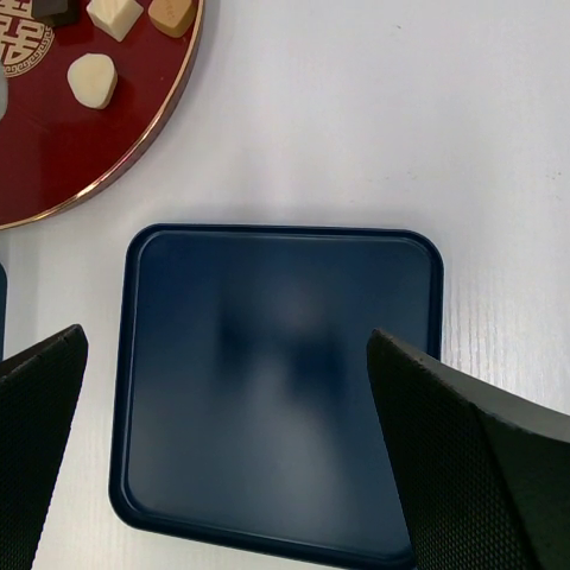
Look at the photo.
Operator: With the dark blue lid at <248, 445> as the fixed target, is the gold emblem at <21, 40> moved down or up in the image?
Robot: down
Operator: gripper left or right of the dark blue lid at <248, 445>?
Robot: left
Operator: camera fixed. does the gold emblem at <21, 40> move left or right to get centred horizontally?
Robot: right
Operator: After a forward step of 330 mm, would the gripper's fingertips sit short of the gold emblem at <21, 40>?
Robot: no
